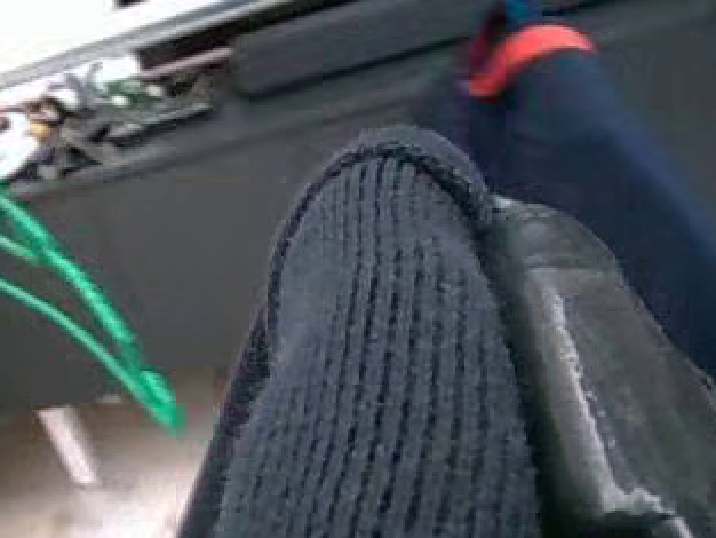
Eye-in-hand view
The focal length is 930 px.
The surface at <346, 360> lies at roughly 0.062 m from the camera.
Measured in 3D, the distance from the surface at <502, 319> to the surface at <390, 145> is 0.021 m.
The surface at <518, 426> sits 0.063 m from the camera.
The distance between the lens and the surface at <428, 184> is 0.081 m.
The segment joining the surface at <346, 360> and the surface at <561, 298> has a length of 0.019 m.
The surface at <428, 184> and the surface at <518, 426> sit about 0.026 m from each other.
The z-distance from the camera to the surface at <561, 298> is 0.071 m.
